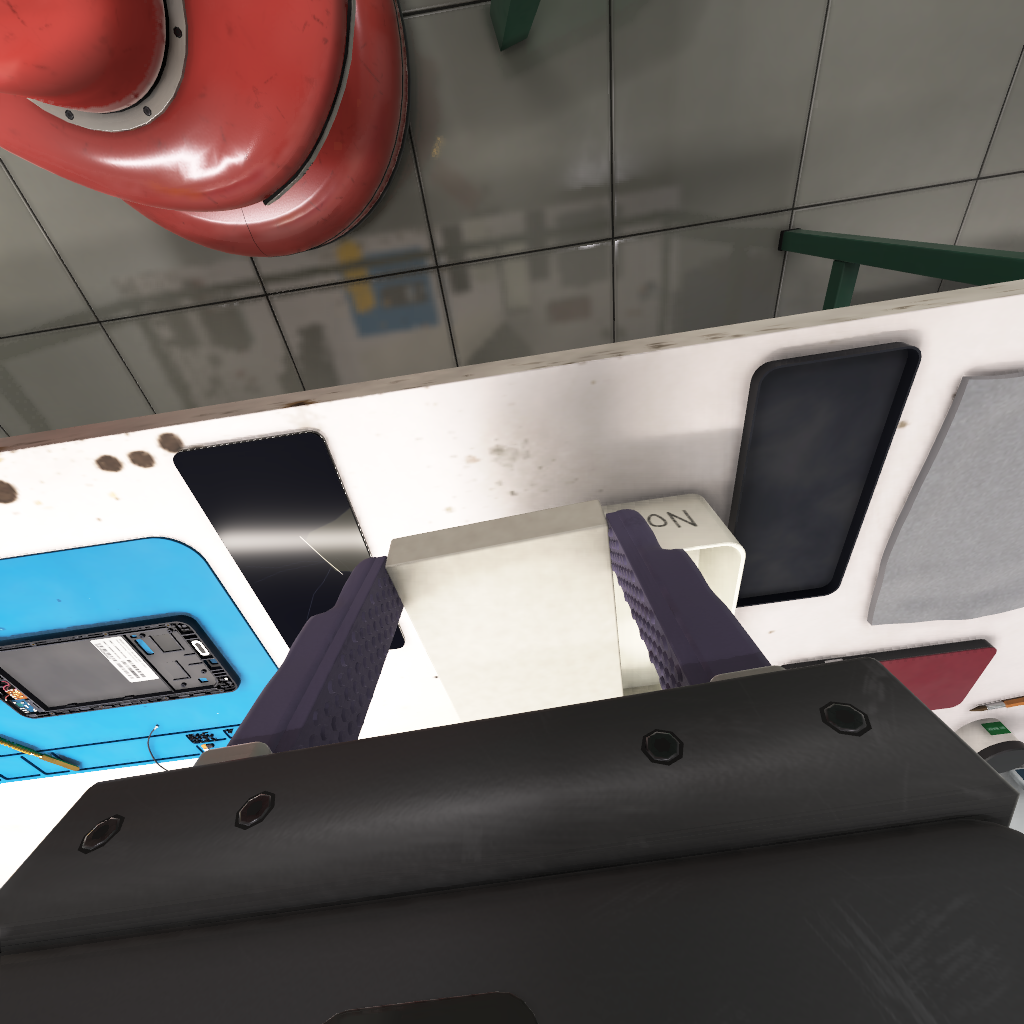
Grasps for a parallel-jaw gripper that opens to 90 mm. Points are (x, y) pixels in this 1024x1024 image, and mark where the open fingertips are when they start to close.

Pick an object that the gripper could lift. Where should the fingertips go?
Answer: [[728, 444], [903, 418]]

